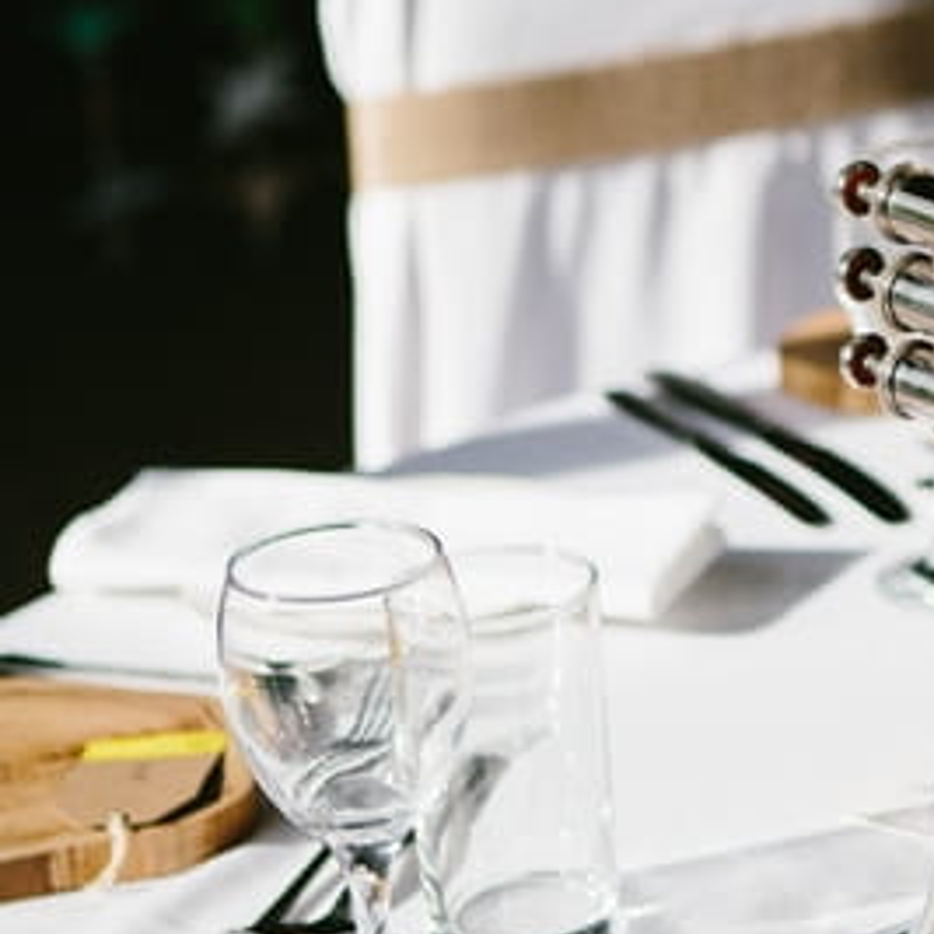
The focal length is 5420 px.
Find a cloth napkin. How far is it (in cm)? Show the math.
Pixel: (246, 505)
Endpoints: (71, 526), (715, 533)
Span in pixels = √((715 − 71)² + (533 − 526)²) = 644 px
Actual span ≈ 23.6 cm
Distance from the camera = focal length × actual span / span in pixels = 5420 × 23.6 / 644 = 198.6 cm
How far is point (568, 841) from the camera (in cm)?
170.6
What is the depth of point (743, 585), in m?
1.978
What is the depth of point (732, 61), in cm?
259.1
